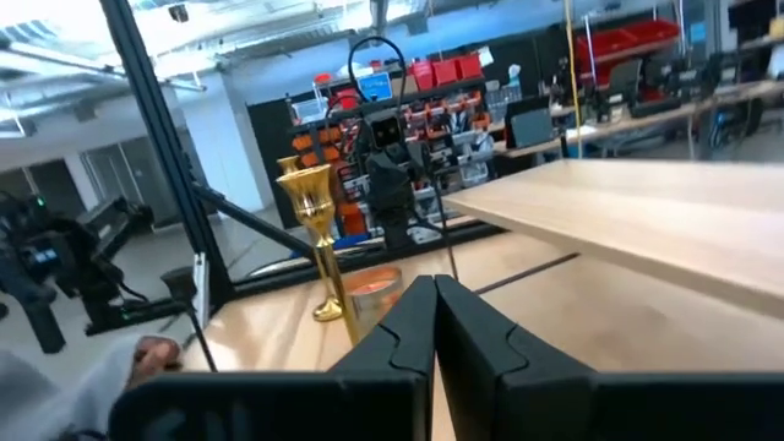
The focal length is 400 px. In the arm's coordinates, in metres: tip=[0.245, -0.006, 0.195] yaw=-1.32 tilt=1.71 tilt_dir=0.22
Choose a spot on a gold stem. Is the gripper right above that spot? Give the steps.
Gold stem: pixel (325, 246)
Spot straight below the gripper: below the picture
Gap right in the picture ≈ -0.054 m
Gap up in the picture ≈ 0.118 m
Picture right, in the arm's axes = (cos(yaw), sin(yaw)) = (cos(-1.32), sin(-1.32)) = (0.248, -0.969)
Picture up, in the arm's axes = (-sin(yaw), cos(yaw)) = (0.969, 0.248)
Move = gap right × picture right + gap up × picture up = -0.054 × (0.248, -0.969) + 0.118 × (0.969, 0.248) = (0.101, 0.082) m
New position = tip + move = (0.245, -0.006) + (0.101, 0.082) = (0.346, 0.076) m
Length of the move = √(0.101² + 0.082²) = 0.130 m
Lined up (within 0.02 m)? 0.130 ≥ 0.02, so no
